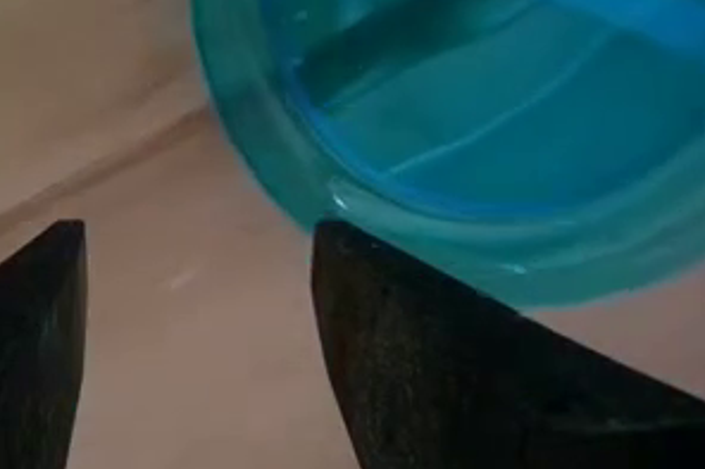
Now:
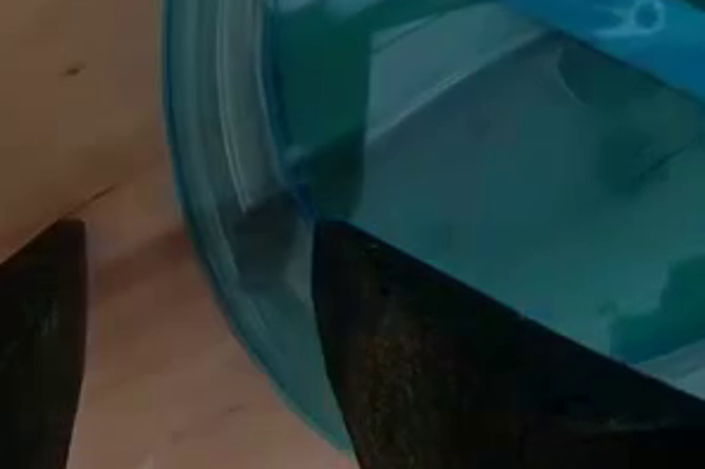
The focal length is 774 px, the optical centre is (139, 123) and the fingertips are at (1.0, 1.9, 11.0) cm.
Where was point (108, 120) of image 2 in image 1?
[162, 33]
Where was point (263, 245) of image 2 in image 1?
[264, 117]
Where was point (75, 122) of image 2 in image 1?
[142, 37]
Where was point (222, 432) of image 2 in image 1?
[242, 245]
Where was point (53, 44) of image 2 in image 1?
out of view
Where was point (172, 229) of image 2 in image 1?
[205, 106]
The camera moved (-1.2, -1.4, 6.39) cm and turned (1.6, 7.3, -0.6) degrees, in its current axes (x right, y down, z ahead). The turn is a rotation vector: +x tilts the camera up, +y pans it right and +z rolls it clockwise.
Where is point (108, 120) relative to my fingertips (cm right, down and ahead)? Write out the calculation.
Same point in image 1: (162, 33)
Lens distortion: small
With the camera's turn undone = (162, 33) rotated by (-1.6, -7.3, 0.6) degrees = (64, 54)
Parallax in y = 54 - 120 = -66 px
Pixels from centre = 54 - 123 = -69 px
Depth = (focal length * move down - pixels from centre * move ahead) / parallax = (774 * (-1.4) - (-69) * 6.39) / (-66) = (-1083.6 - (-440.91)) / (-66) = -642.69 / (-66) = 9.7 cm
Right of the camera = (x - centre x) * depth / focal length = (108 - 139) * 9.7 / 774 = -0.4 cm
Down from the camera = (y - centre y) * depth / focal length = (120 - 123) * 9.7 / 774 = 0.0 cm
Offset = (right, down, depth) - fingertips = (-0.4, 0.0, 9.7) - (1.0, 1.9, 11.0) = (-1.4, -1.9, -1.3) cm
If I closed now, would that point be between the fingertips? no
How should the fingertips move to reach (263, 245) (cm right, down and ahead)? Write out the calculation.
Same point in image 1: (264, 117)
Lens distortion: small
With the camera's turn undone = (264, 117) rotated by (-1.6, -7.3, 0.6) degrees = (164, 139)
Parallax in y = 139 - 245 = -106 px
Pixels from centre = 139 - 123 = 16 px
Depth = (focal length * move down - pixels from centre * move ahead) / parallax = (774 * (-1.4) - 16 * 6.39) / (-106) = (-1083.6 - 102.24) / (-106) = -1185.84 / (-106) = 11.2 cm
Right of the camera = (x - centre x) * depth / focal length = (263 - 139) * 11.2 / 774 = 1.8 cm
Down from the camera = (y - centre y) * depth / focal length = (245 - 123) * 11.2 / 774 = 1.8 cm
Offset = (right, down, depth) - fingertips = (1.8, 1.8, 11.2) - (1.0, 1.9, 11.0) = (0.8, -0.1, 0.2) cm
If I closed now, would that point be between the fingertips? yes
